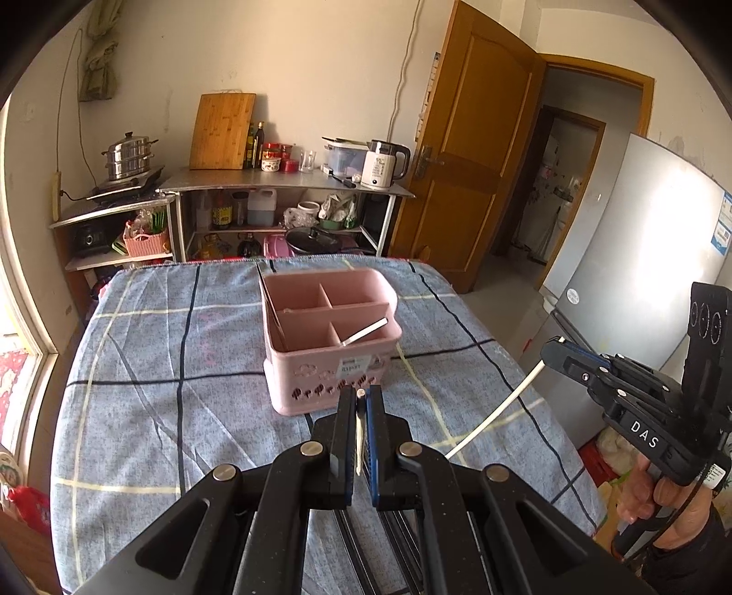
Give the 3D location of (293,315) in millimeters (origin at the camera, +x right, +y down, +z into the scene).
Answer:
(-73, -6, 292)

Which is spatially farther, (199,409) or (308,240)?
(308,240)

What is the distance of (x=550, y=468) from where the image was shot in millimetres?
306

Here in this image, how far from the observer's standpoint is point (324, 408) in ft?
1.129

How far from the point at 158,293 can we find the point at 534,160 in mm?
3463

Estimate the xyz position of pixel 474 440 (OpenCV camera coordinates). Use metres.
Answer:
(0.153, 0.164, 0.340)

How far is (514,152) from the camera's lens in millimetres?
1376

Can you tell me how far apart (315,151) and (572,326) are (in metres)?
1.547

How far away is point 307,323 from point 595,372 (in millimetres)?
272

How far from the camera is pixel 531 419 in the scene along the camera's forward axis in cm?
37.8

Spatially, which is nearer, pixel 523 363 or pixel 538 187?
pixel 523 363

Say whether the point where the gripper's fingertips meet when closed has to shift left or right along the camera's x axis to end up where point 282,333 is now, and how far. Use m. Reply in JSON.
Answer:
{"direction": "left", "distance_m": 0.086}

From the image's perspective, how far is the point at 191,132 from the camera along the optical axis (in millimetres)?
1048

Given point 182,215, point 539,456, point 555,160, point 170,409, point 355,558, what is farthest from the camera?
point 555,160

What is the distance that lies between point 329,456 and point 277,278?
0.260m

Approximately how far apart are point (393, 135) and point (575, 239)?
2.024 metres

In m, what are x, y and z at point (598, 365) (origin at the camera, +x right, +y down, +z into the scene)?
(0.153, 0.029, 0.133)

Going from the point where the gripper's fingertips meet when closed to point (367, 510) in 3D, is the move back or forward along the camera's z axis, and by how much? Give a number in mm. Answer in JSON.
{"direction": "forward", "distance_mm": 122}

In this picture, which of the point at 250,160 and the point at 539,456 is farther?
the point at 250,160

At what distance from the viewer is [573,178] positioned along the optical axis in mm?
2624

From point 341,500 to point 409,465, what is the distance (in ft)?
0.074

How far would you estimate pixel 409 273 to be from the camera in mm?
657

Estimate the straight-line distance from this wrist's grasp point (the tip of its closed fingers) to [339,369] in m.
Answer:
0.183

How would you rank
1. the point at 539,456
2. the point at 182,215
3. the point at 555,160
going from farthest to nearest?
1. the point at 555,160
2. the point at 182,215
3. the point at 539,456

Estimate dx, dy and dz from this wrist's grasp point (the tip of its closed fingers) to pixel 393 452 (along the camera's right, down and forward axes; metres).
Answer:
(0.010, 0.006, -0.051)

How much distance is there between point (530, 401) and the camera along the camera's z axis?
1.338ft

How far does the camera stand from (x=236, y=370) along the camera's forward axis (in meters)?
0.355
